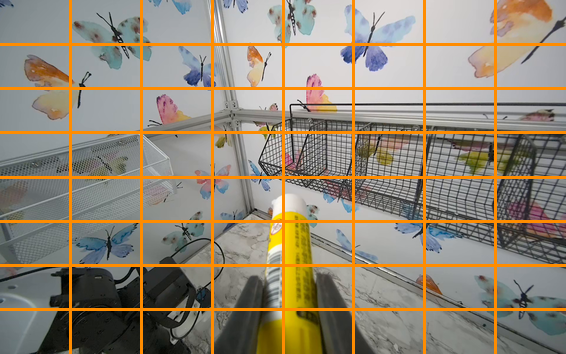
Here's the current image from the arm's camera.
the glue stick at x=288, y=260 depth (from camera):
8 cm
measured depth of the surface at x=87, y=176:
48 cm
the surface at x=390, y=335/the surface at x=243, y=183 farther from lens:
The surface at x=243, y=183
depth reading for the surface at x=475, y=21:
32 cm
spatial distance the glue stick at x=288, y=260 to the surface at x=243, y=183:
78 cm
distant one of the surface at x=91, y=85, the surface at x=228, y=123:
The surface at x=228, y=123
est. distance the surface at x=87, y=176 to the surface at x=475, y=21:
84 cm
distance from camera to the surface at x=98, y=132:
48 cm
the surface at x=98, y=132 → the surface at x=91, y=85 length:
10 cm
